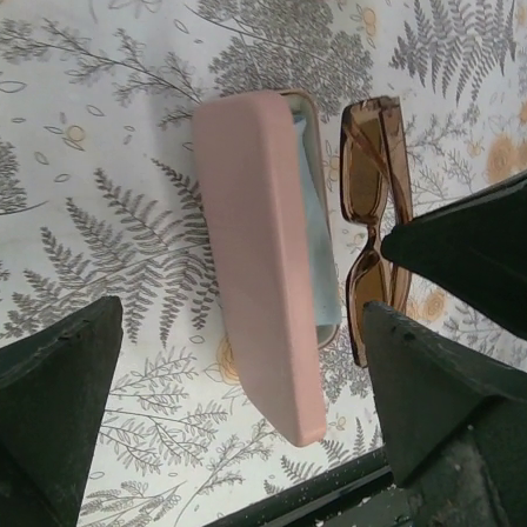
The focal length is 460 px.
Is 10 centimeters more than the distance from the fingertips to the pink case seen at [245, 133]?
Yes
Need to know: does aligning with the pale blue cloth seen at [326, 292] require a leftward move of the jaws?
No
What's the approach distance from the fingertips to the pale blue cloth? (in cm)
Approximately 9.3 centimeters
